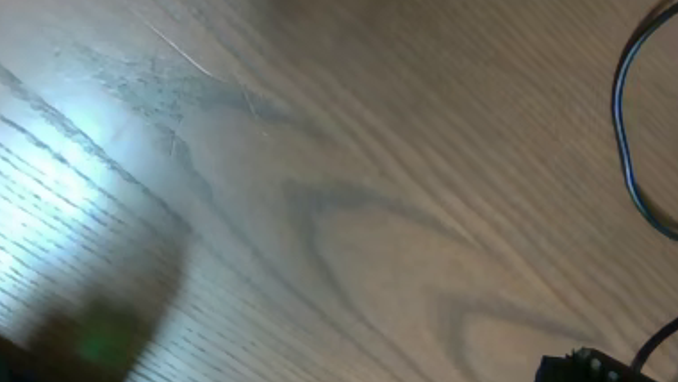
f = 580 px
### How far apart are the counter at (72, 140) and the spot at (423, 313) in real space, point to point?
21.2 cm

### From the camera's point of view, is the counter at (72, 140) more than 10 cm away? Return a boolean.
True

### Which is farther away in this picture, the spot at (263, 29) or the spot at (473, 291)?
The spot at (473, 291)

